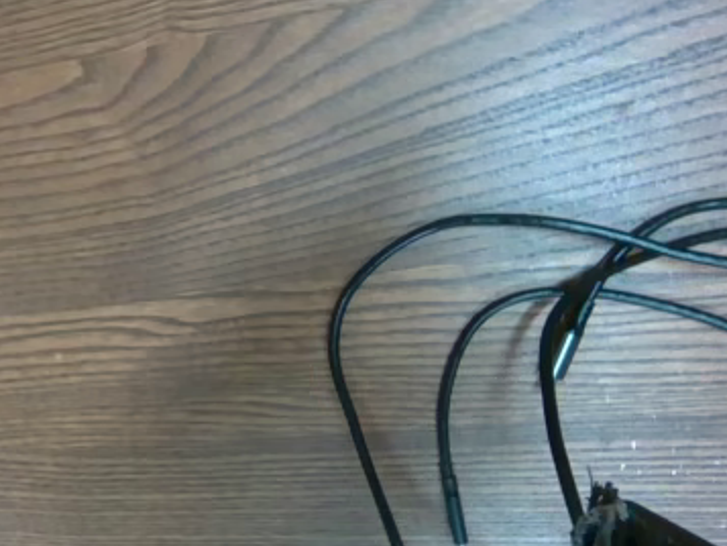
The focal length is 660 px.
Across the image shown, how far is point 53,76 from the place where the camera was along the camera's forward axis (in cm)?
31.4

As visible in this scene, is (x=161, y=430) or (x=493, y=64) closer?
(x=493, y=64)

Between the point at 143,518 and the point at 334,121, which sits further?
the point at 143,518

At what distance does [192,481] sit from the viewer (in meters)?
0.318

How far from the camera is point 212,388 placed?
1.032ft

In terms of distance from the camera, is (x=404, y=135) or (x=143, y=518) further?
(x=143, y=518)

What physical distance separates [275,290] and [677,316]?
0.564 ft

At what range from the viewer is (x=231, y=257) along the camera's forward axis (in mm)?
310

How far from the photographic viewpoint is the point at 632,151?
29.1 centimetres

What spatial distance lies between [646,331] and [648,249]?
0.113 ft

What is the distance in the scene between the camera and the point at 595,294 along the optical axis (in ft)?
0.960

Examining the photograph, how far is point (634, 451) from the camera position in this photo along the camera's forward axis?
297mm

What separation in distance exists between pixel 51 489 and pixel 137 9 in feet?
0.811

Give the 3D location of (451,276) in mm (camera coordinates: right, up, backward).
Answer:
(38, -2, -301)

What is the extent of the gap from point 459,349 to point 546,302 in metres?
0.042

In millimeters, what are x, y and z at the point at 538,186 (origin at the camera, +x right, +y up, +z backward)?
(73, 37, -295)

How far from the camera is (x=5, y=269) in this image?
32.2cm

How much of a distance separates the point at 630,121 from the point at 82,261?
0.257 metres

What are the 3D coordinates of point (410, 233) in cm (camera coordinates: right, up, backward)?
(2.0, 1.7, -30.0)

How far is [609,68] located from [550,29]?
0.029 m

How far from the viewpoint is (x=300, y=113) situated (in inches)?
11.93
